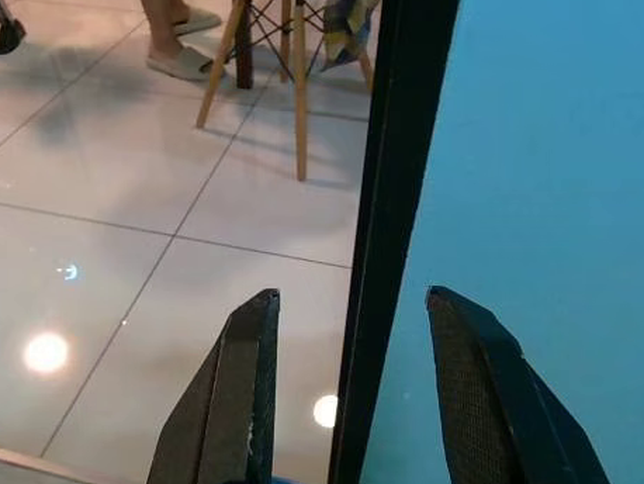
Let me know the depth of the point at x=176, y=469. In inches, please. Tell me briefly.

In camera coordinates, the point at x=176, y=469 has a depth of 2.8 inches.

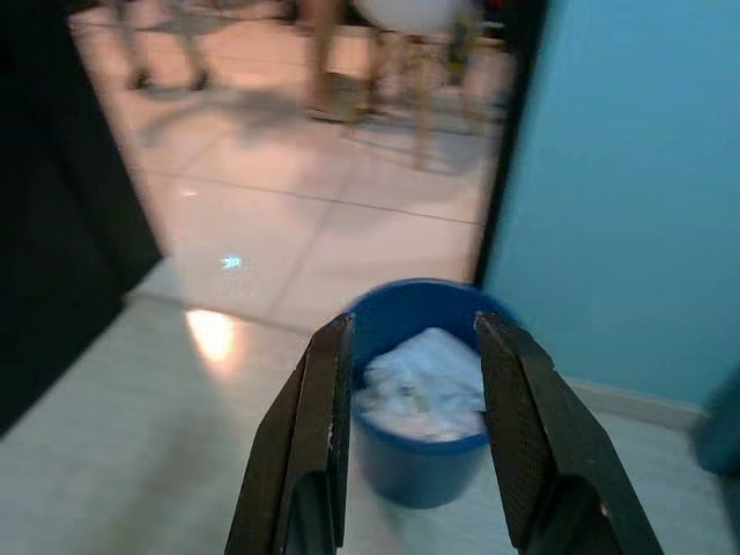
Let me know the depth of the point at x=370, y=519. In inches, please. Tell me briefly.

In camera coordinates, the point at x=370, y=519 has a depth of 30.1 inches.

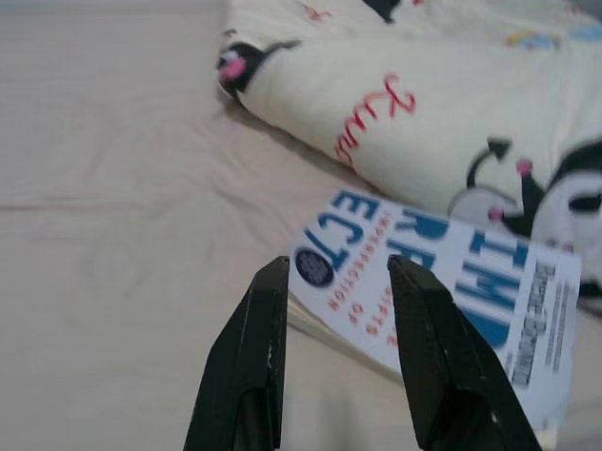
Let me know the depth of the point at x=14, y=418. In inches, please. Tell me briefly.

In camera coordinates, the point at x=14, y=418 has a depth of 9.4 inches.

